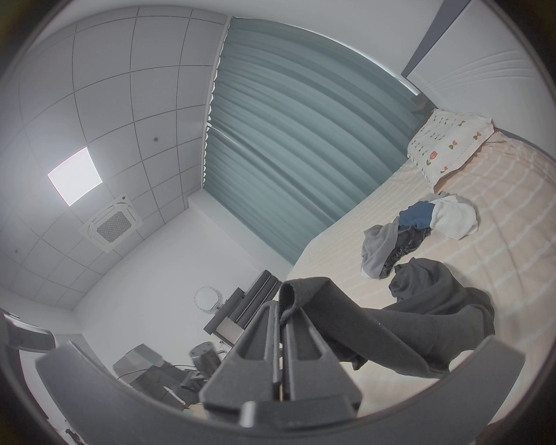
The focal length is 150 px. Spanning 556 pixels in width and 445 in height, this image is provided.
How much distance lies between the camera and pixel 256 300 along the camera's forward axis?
8.772 ft

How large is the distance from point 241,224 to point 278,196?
1350 millimetres

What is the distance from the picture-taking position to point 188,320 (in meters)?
2.31

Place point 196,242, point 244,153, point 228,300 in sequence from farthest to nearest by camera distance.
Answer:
point 196,242 → point 228,300 → point 244,153

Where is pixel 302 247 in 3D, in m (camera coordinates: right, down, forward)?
(0.460, 0.450, 2.759)

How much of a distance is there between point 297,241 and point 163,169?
2.65 meters

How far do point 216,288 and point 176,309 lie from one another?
89.5 centimetres

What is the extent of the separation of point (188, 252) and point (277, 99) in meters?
3.15

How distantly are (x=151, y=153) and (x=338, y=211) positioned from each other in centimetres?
276.2

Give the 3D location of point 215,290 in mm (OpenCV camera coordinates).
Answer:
(-1255, 1359, 2768)

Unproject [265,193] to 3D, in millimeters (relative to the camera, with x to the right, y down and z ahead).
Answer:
(-201, -471, 2452)

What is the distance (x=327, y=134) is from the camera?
4.708ft

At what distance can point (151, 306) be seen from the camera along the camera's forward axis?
214.7 centimetres

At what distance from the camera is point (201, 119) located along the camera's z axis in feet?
6.57

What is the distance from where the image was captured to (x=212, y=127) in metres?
2.15

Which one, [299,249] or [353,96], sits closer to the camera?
[353,96]

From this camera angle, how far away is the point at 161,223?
283.9 cm

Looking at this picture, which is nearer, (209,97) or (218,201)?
(209,97)

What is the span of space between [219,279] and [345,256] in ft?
8.96

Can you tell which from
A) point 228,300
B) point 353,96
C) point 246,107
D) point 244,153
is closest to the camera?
point 353,96

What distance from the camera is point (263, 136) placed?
6.006 ft

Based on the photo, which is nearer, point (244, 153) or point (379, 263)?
point (379, 263)

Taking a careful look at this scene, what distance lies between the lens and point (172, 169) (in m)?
2.22
